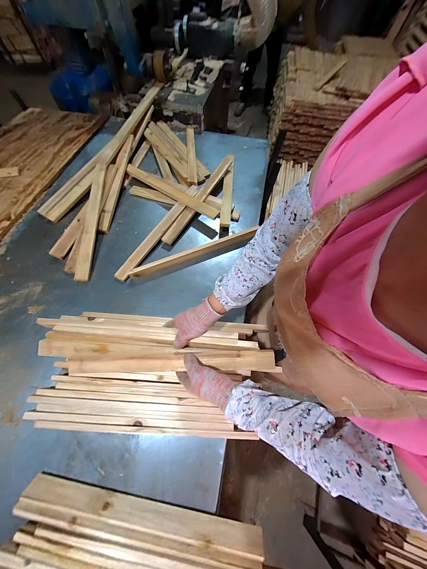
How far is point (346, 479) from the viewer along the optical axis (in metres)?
0.24

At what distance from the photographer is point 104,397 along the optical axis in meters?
0.46

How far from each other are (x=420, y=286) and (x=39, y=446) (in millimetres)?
741

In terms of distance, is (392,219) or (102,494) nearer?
(392,219)

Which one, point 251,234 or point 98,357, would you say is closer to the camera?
point 98,357

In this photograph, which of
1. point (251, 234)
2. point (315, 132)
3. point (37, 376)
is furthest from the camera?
point (315, 132)

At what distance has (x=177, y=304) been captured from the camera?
2.015 feet

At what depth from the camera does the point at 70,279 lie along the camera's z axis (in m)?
0.63

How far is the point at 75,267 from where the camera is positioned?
62.2 centimetres

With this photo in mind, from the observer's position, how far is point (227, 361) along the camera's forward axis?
1.411 ft

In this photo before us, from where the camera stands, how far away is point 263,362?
1.386 ft

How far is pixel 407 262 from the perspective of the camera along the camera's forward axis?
0.503ft

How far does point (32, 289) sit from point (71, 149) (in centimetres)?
75.0

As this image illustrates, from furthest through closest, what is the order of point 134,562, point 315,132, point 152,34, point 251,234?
point 315,132, point 152,34, point 251,234, point 134,562

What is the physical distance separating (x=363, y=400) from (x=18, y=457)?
2.299ft

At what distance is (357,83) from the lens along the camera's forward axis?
3.969 feet

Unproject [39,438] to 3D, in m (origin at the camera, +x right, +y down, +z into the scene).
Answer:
(-0.413, 0.366, 0.445)

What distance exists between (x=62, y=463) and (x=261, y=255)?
2.112 ft

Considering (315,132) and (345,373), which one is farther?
(315,132)

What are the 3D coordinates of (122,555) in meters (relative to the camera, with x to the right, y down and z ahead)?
(-0.171, 0.511, 0.353)

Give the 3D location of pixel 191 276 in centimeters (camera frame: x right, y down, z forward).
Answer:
(-7.8, -2.8, 65.8)

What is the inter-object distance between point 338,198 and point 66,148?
1249mm

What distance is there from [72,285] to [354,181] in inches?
29.72
